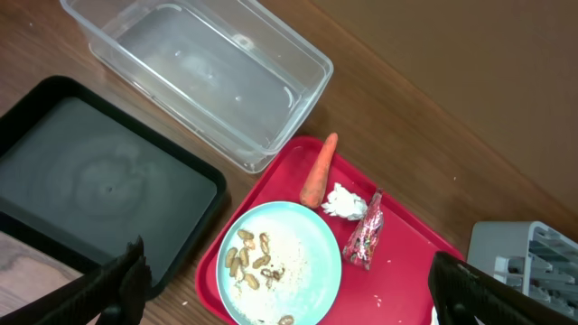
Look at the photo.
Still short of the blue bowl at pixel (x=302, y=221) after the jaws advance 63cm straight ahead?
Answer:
nope
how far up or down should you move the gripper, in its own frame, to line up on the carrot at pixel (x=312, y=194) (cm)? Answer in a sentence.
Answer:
The TCP, moving up or down in the end effector's frame to center on the carrot at pixel (x=312, y=194), needs to go 16.9cm down.
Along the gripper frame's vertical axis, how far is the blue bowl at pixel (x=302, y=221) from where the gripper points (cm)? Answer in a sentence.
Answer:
The up/down move of the end effector in its own frame that lines it up with the blue bowl at pixel (x=302, y=221) is 20.7cm down.
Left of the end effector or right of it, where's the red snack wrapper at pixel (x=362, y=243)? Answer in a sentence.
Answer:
To grasp the red snack wrapper at pixel (x=362, y=243), the jaws have to slide right.
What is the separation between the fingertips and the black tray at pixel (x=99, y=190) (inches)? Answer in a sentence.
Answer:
The black tray at pixel (x=99, y=190) lies roughly 15.2in from the fingertips.
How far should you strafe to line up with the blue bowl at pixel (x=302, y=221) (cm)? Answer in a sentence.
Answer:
Centering the tool tip on the blue bowl at pixel (x=302, y=221) calls for a sideways translation of 1.9cm right.
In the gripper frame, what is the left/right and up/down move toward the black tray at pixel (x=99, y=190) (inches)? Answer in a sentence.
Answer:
The alignment correction needed for the black tray at pixel (x=99, y=190) in the gripper's frame is 10.0in left and 5.1in down.
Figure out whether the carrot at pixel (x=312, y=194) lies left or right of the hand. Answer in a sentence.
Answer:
To center on the carrot at pixel (x=312, y=194), the arm must translate right.
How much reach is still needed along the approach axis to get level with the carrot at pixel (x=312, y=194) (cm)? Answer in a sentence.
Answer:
In the pointing direction, the distance still to close between the jaws and the carrot at pixel (x=312, y=194) is 31.3cm.
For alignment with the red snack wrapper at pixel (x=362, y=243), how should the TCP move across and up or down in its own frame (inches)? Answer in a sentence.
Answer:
To line the gripper up with the red snack wrapper at pixel (x=362, y=243) in its own frame, it should move 4.7in right and 10.1in down.
